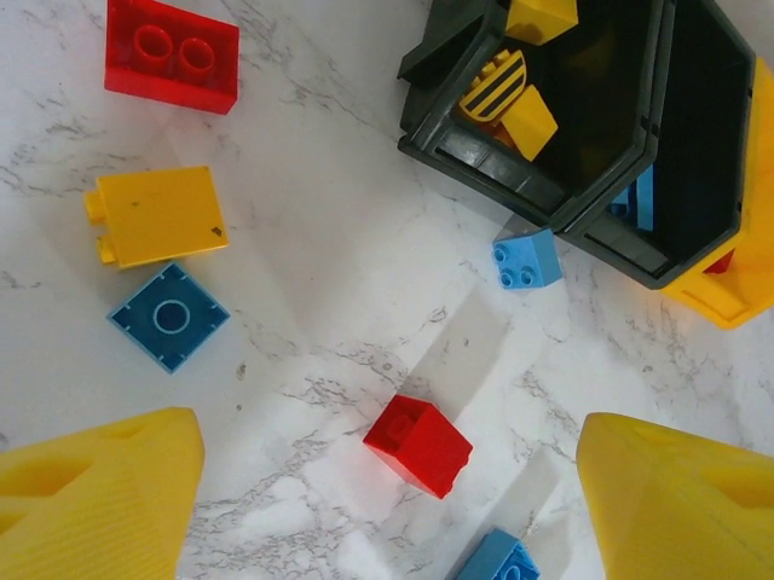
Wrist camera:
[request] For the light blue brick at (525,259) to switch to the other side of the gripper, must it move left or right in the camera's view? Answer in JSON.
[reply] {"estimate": "left"}
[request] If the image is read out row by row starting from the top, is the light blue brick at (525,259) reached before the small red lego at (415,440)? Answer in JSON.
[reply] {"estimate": "yes"}
